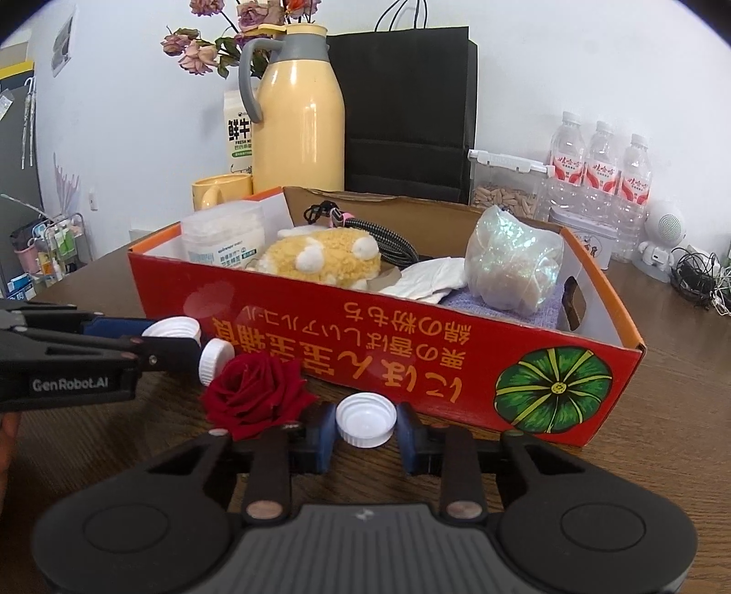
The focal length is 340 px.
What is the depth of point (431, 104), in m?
0.414
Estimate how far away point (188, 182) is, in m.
0.828
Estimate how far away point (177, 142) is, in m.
0.772
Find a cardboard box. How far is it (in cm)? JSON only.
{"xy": [493, 374], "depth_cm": 15.1}
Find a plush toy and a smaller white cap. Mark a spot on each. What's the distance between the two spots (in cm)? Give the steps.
Plush toy: pixel (341, 256), depth ~ 24.7 cm
Smaller white cap: pixel (366, 415), depth ~ 12.7 cm
Offset across the image ~ 8.9 cm
Depth offset = 24.7 - 12.7 = 12.0 cm
Straight-line distance = sqrt(offset across the image**2 + depth offset**2) = sqrt(8.9**2 + 12.0**2) = 14.9 cm
